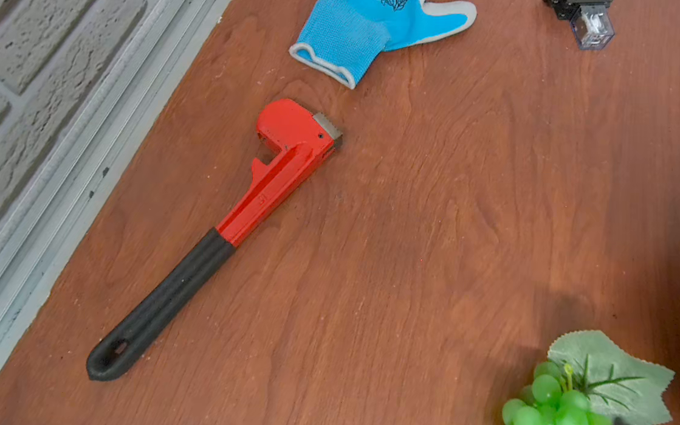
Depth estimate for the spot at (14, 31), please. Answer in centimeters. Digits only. 32.2
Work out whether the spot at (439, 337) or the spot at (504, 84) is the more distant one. spot at (504, 84)
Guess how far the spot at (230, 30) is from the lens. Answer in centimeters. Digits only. 38.7
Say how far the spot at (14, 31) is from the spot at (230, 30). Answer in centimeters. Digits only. 14.5
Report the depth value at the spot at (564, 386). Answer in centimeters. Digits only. 25.8
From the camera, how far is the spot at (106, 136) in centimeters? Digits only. 38.3
